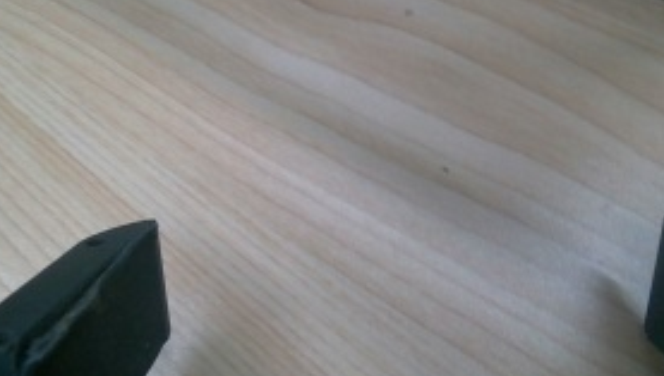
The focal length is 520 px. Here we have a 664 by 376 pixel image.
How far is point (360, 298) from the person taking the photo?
14.0cm

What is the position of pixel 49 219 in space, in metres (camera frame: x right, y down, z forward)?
(-0.084, 0.009, 0.159)

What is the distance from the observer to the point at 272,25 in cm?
18.4

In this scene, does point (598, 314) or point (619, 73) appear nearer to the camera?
point (598, 314)

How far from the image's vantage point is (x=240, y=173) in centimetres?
15.9

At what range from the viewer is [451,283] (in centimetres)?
13.9

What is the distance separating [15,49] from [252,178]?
105 mm

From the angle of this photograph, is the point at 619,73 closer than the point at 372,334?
No

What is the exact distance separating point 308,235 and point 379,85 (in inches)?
2.20

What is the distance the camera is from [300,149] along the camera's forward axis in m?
0.161

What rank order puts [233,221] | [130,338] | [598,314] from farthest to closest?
1. [233,221]
2. [598,314]
3. [130,338]

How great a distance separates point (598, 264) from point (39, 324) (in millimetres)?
130

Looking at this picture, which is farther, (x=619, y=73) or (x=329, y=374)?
(x=619, y=73)

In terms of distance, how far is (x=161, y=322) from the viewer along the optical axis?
0.094 m

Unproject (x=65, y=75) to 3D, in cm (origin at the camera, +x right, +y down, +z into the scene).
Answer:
(-9.1, -3.8, 18.3)

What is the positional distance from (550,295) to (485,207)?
0.098 feet

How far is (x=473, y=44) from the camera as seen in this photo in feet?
0.569

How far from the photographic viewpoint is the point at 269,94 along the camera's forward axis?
17.1cm

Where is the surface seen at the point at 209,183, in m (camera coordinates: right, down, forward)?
(-0.036, -0.001, 0.159)

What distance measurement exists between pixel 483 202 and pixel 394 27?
2.77 inches

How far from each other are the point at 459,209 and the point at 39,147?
13.3 centimetres

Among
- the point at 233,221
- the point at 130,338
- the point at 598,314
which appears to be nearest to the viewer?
the point at 130,338

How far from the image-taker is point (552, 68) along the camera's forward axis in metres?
0.166
